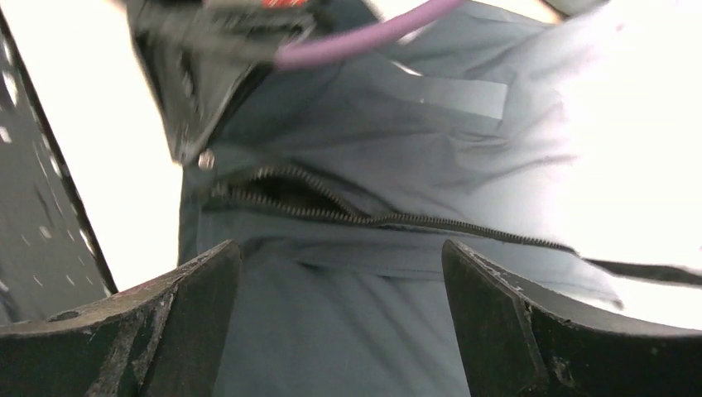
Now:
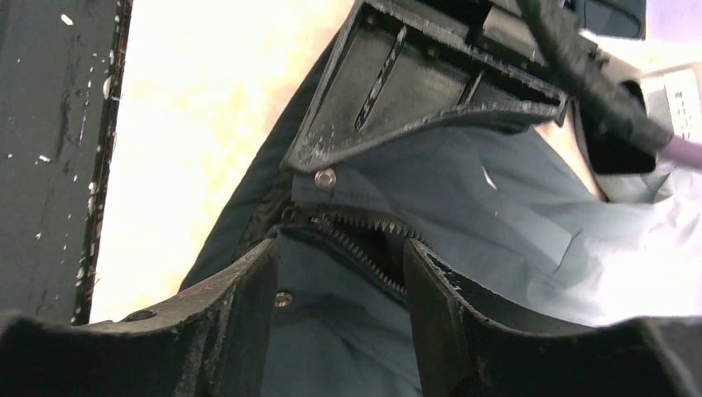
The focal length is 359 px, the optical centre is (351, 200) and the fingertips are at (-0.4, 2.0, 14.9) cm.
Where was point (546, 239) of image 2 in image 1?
[480, 100]
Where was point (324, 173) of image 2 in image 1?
[204, 157]
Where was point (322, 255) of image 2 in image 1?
[242, 213]
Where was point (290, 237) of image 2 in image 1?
[211, 211]
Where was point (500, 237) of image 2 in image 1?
[430, 122]
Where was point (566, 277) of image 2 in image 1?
[513, 127]
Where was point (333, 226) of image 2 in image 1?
[228, 191]
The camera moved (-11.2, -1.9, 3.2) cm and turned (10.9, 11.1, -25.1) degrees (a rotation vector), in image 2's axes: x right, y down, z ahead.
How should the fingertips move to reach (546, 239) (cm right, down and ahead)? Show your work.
Same point in image 1: (480, 100)
Lens distortion: small
Corrected for the turn = (480, 100) rotated by (-10.9, -11.1, 25.1) degrees = (419, 217)
Parallax in x = 419 − 546 = -127 px
Pixels from centre = 419 − 351 = 68 px
Depth = (focal length × move right − pixels from centre × move ahead) / parallax = (359 × (-11.2) − 68 × 3.2) / (-127) = (-4020.8 − 217.6) / (-127) = -4238.4 / (-127) = 33.4 cm
Right of the camera ≈ 18.4 cm
Down from the camera ≈ 3.6 cm
From the fingertips = (right, down, depth) − fingertips = (18.4, 3.6, 33.4) − (-0.4, 2.0, 14.9) = (18.8, 1.6, 18.5) cm
Is that point where the fingertips would close? no
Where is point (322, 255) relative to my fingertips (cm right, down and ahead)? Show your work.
Same point in image 1: (242, 213)
Lens distortion: small
Corrected for the turn = (242, 213) rotated by (-10.9, -11.1, 25.1) degrees = (150, 216)
Parallax in x = 150 − 322 = -172 px
Pixels from centre = 150 − 351 = -201 px
Depth = (focal length × move right − pixels from centre × move ahead) / parallax = (359 × (-11.2) − (-201) × 3.2) / (-172) = (-4020.8 − (-643.2)) / (-172) = -3377.6 / (-172) = 19.6 cm
Right of the camera = (x − centre x) × depth / focal length = (322 − 351) × 19.6 / 359 = -1.6 cm
Down from the camera = (y − centre y) × depth / focal length = (255 − 200) × 19.6 / 359 = 3.0 cm
From the fingertips = (right, down, depth) − fingertips = (-1.6, 3.0, 19.6) − (-0.4, 2.0, 14.9) = (-1.2, 1.0, 4.7) cm
Is that point where the fingertips would close? no
